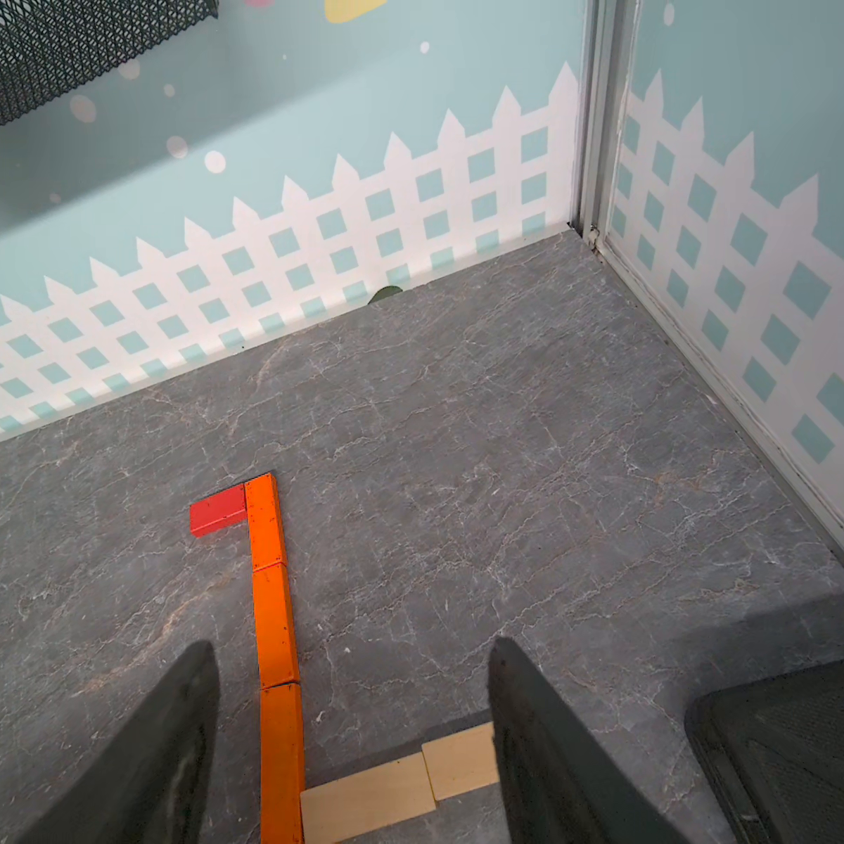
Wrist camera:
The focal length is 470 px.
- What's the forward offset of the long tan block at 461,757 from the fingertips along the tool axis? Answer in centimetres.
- 12.3cm
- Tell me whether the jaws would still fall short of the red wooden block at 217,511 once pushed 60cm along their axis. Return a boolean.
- False
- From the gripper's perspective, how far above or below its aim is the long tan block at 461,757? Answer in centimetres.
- Down by 24.7cm
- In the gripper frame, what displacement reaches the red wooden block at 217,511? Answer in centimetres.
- Left by 14.1cm, down by 21.3cm and forward by 32.2cm
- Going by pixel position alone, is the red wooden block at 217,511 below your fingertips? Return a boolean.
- False
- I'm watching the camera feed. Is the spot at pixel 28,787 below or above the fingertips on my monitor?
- Below
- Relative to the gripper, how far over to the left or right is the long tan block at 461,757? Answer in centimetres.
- Right by 7.0cm
